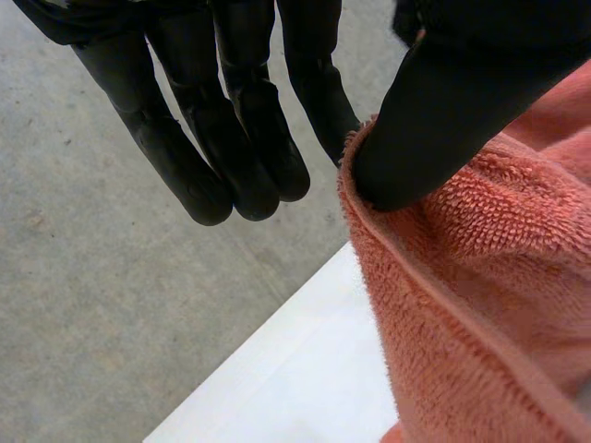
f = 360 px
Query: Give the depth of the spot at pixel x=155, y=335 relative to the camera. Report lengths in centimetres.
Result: Roughly 66.0 centimetres.
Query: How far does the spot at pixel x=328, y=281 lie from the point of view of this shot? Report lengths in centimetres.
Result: Roughly 74.9 centimetres.
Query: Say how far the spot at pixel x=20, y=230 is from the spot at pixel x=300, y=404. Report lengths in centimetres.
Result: Roughly 51.1 centimetres.
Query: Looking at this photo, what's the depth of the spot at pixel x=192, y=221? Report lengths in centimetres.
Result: Roughly 70.0 centimetres.
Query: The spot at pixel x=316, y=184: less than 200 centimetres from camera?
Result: Yes.
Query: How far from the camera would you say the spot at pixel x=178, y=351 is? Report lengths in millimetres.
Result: Roughly 678 millimetres.
